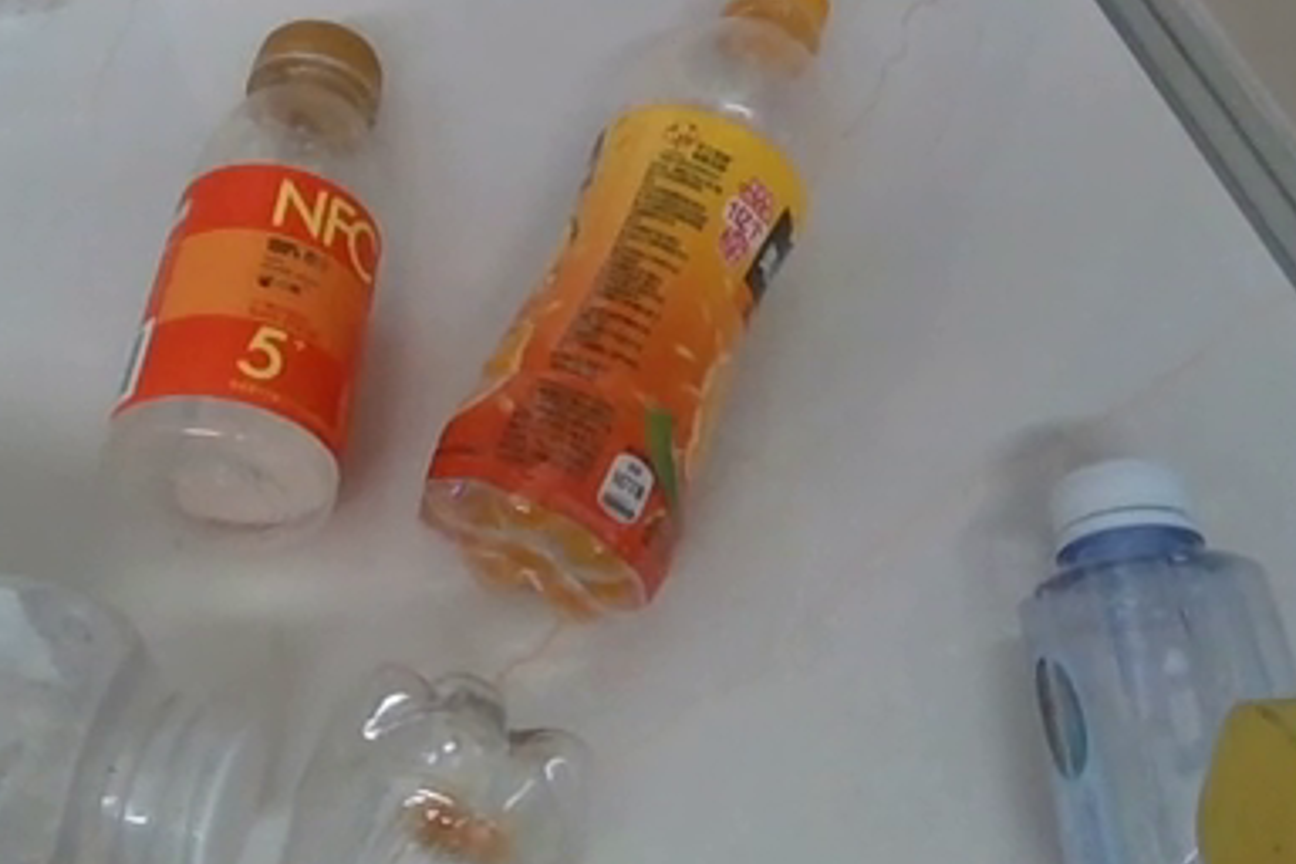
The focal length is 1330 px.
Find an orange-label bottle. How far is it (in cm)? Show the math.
Location: (271, 261)
Opposite edges: (157, 281), (366, 320)
Apparent size = sqrt((366 - 157)^2 + (320 - 281)^2) = 213 px
Actual size ≈ 5.4 cm
Depth = focal length * actual size / apparent size = 1330 * 5.4 / 213 = 33.7 cm
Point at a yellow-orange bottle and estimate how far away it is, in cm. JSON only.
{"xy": [561, 470], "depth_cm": 30.1}
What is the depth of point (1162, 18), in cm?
51.6
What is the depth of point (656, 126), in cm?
35.6
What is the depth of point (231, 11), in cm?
46.8
